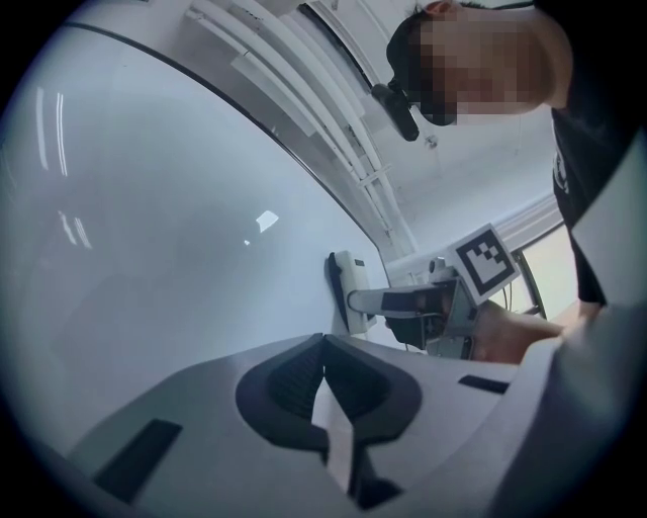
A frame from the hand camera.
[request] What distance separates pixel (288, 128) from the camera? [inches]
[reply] approximately 43.4 in
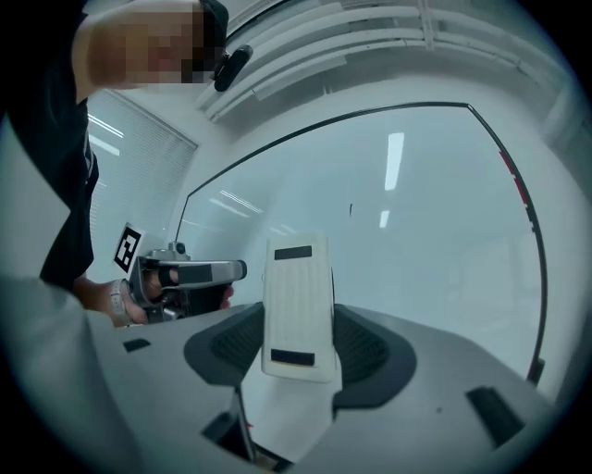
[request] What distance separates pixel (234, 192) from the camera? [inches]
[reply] approximately 16.9 in
